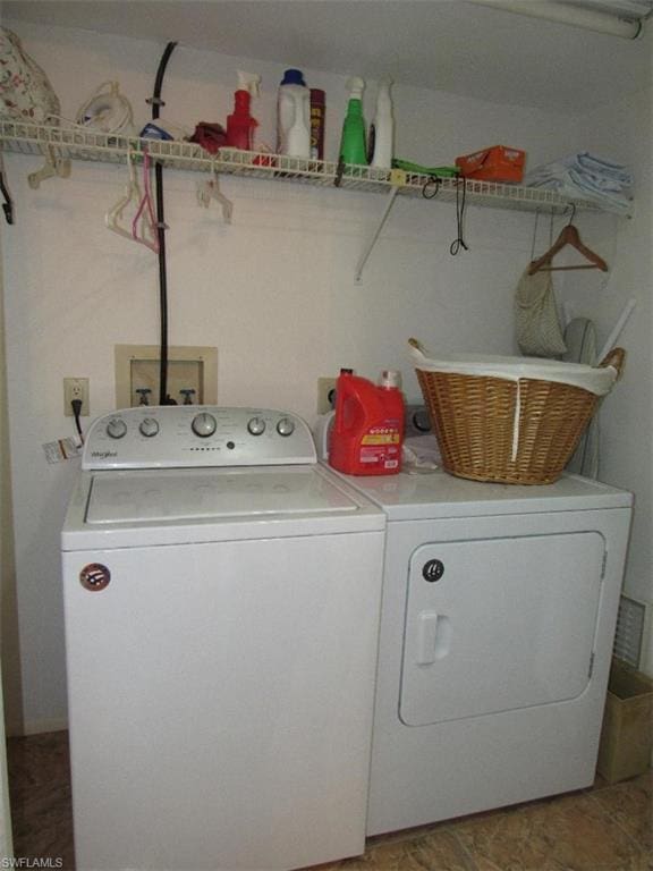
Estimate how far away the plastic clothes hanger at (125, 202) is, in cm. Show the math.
Edges: (130, 152), (118, 235)
Real span: about 21.9 cm
Span in pixels = sqrt((130 - 118)^2 + (235 - 152)^2) = 84 px
Focal length: about 590 px
Depth = focal length * real span / span in pixels = 590 * 21.9 / 84 = 153.8 cm
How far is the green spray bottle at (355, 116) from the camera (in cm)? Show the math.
Edges: (353, 78), (353, 166)
Real span: about 25.6 cm
Span in pixels = 166 - 78 = 88 px
Depth = focal length * real span / span in pixels = 590 * 25.6 / 88 = 171.6 cm
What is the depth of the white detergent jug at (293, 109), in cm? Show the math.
Edges: (293, 68), (293, 158)
Real span: about 26.4 cm
Span in pixels = 158 - 68 = 90 px
Depth = focal length * real span / span in pixels = 590 * 26.4 / 90 = 173.1 cm
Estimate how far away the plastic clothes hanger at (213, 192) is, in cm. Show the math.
Edges: (206, 176), (230, 223)
Real span: about 15.9 cm
Span in pixels = sqrt((230 - 206)^2 + (223 - 176)^2) = 53 px
Depth = focal length * real span / span in pixels = 590 * 15.9 / 53 = 177.0 cm
